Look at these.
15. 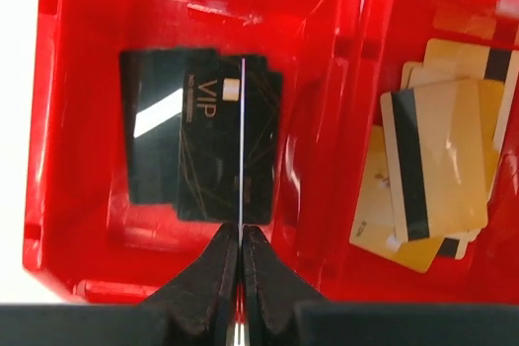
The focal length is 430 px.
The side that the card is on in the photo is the right.
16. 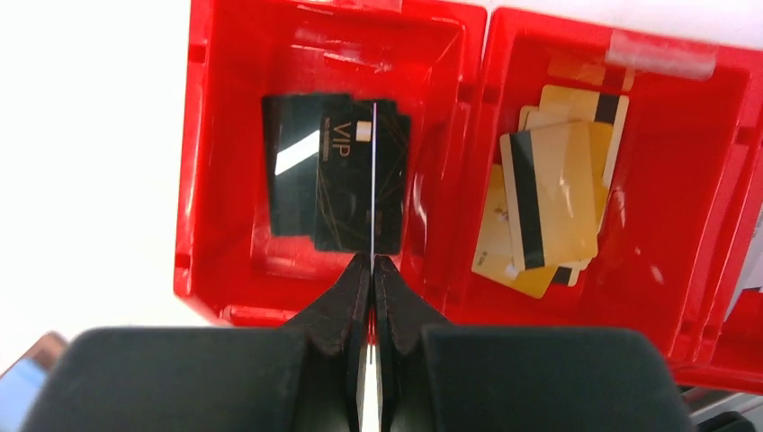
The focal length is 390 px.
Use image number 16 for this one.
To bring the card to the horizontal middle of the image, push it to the left.
